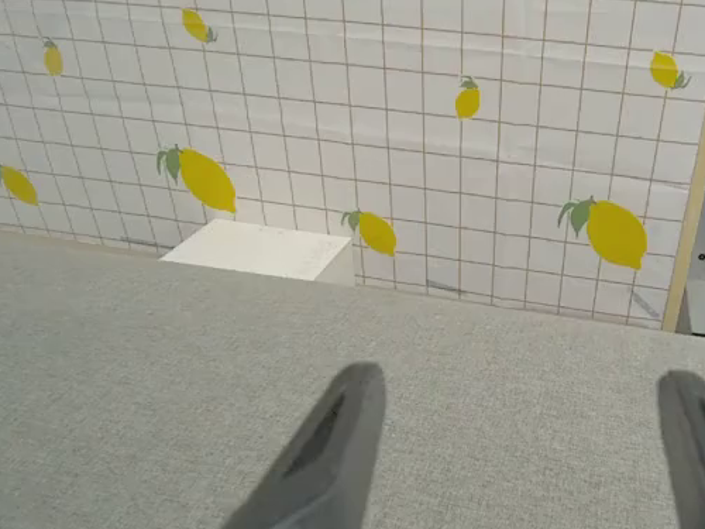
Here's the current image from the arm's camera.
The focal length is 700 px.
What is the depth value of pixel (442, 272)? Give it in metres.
around 0.999 metres
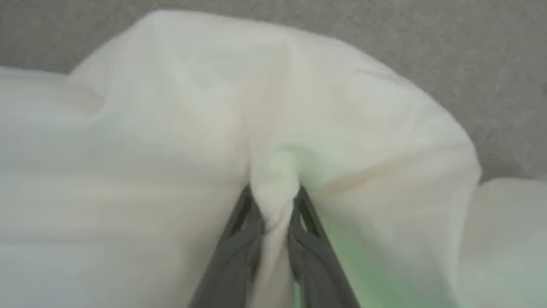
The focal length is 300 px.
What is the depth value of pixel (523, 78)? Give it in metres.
around 0.126 metres
